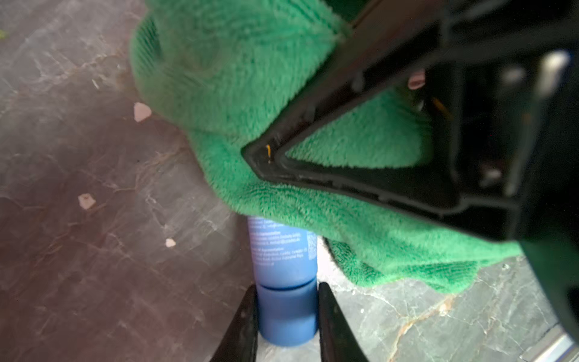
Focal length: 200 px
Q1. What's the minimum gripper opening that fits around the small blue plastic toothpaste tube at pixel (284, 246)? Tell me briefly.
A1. Somewhere near 2.6 cm.

